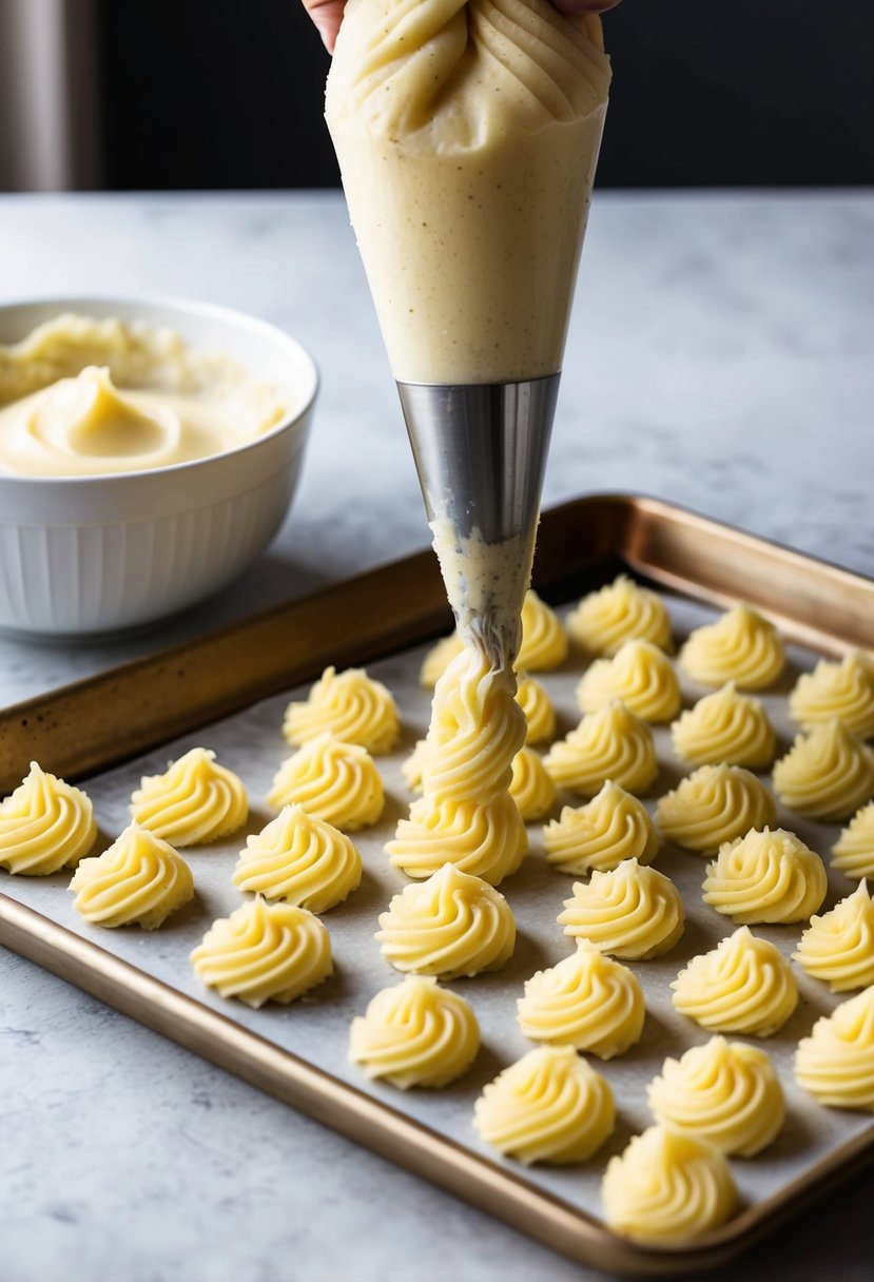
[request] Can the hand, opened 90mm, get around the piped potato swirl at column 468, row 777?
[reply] yes
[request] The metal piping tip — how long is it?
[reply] 73mm
